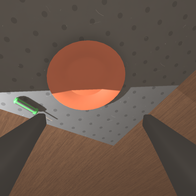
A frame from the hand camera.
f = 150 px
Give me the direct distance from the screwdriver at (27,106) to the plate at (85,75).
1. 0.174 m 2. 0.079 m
1. 0.174 m
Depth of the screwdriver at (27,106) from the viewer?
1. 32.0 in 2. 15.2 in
2. 15.2 in
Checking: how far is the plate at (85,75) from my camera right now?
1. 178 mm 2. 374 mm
2. 374 mm
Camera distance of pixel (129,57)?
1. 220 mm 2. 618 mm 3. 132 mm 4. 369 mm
4. 369 mm
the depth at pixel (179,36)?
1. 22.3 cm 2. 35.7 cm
2. 35.7 cm
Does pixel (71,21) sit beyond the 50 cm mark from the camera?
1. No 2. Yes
1. No
